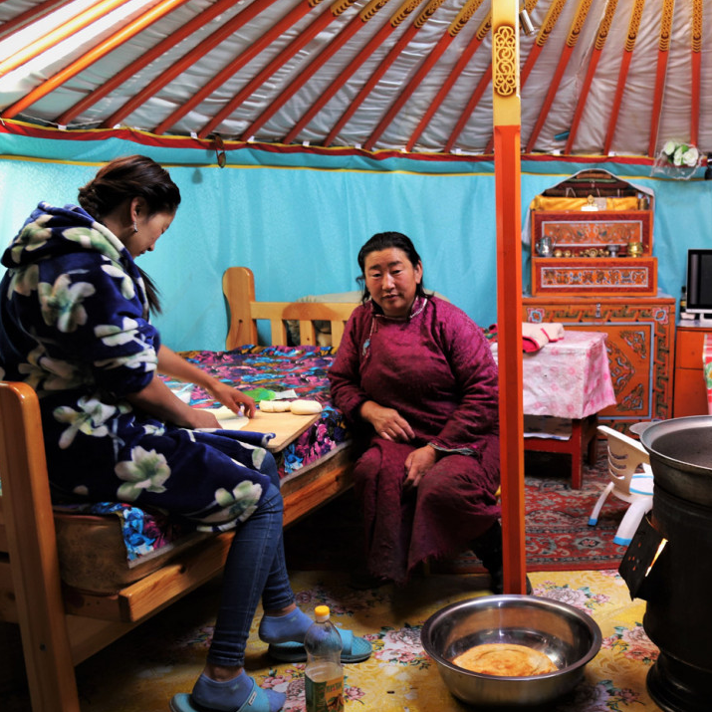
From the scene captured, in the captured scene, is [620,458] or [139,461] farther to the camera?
[620,458]

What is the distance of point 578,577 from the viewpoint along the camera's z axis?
2.48 m

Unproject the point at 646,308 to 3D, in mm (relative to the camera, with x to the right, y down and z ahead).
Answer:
(1669, -274, 4090)

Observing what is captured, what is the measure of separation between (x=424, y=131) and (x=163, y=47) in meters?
1.90

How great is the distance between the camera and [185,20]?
2.93 metres

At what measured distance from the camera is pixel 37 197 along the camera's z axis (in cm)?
335

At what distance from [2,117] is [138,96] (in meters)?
0.61

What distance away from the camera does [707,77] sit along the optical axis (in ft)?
12.7

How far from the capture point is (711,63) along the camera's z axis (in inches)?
148

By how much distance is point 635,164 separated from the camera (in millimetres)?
4605

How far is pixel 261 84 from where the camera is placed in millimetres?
3556

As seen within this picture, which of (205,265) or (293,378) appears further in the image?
(205,265)

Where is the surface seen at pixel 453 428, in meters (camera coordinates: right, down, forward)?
(0.32, 0.24, 2.36)

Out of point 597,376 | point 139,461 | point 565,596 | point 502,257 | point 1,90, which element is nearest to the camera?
point 139,461

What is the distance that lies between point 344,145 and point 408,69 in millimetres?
754

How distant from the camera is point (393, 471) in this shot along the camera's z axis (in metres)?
2.28

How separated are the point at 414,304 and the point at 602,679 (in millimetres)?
1304

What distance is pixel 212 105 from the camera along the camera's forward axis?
372 cm

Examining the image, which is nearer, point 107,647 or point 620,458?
point 107,647

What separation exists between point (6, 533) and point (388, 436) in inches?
48.1

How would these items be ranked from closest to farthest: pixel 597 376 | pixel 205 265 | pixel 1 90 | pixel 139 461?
pixel 139 461, pixel 1 90, pixel 597 376, pixel 205 265

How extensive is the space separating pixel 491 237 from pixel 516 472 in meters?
3.04

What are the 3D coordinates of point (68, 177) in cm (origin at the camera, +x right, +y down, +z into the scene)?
(-138, -85, 345)
